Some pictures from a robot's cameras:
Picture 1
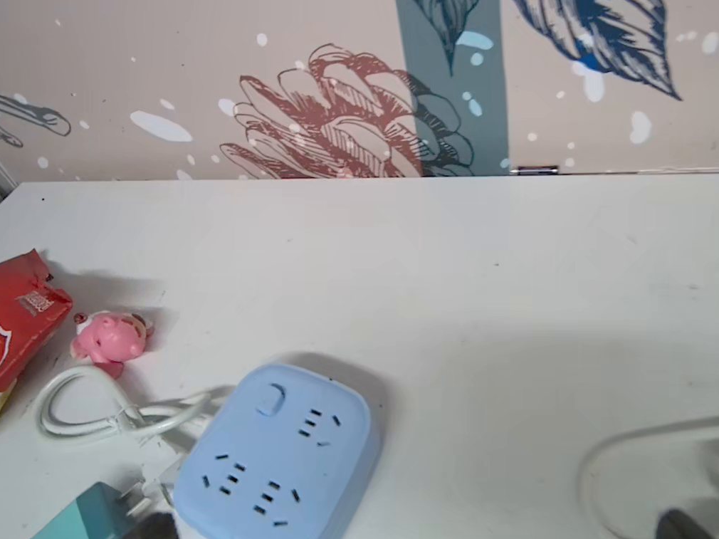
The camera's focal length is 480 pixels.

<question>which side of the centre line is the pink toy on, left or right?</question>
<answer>Left.</answer>
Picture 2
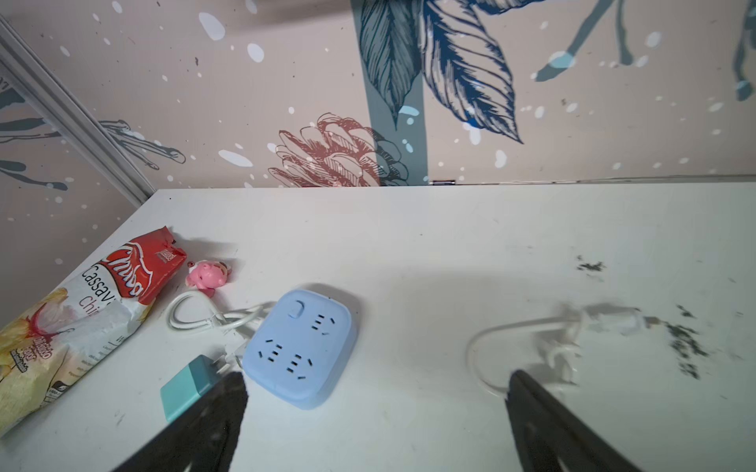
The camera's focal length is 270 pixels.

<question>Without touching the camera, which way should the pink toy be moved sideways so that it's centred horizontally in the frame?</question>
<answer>Right.</answer>
